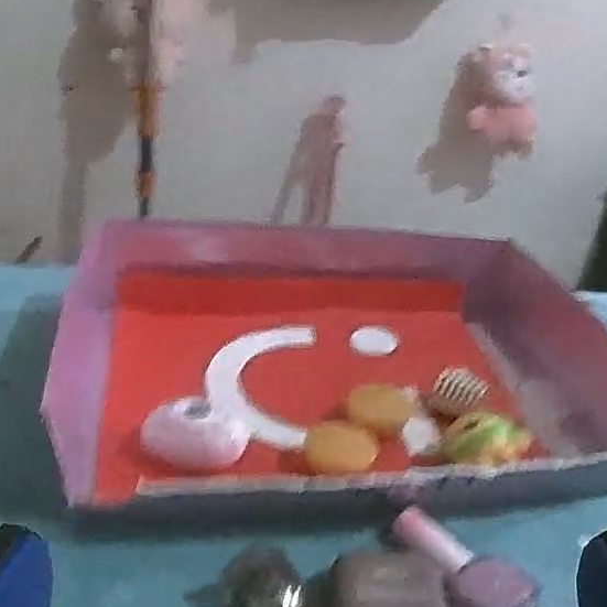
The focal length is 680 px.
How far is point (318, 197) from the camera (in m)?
1.42
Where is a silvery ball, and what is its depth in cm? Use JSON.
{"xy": [257, 585], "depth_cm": 25.4}
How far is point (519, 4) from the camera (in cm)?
130.1
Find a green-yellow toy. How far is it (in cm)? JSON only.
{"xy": [485, 439], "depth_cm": 33.4}
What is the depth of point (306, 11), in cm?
123.3
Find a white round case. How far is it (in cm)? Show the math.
Pixel: (191, 427)
Edges: (151, 412), (234, 463)
Size in the image = sqrt((234 - 151)**2 + (463 - 412)**2) = 97 px
Physical size ~ 4.8 cm
Depth = focal length * physical size / size in the image = 680 * 4.8 / 97 = 33.6 cm
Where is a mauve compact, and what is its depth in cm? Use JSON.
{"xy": [389, 596], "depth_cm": 26.2}
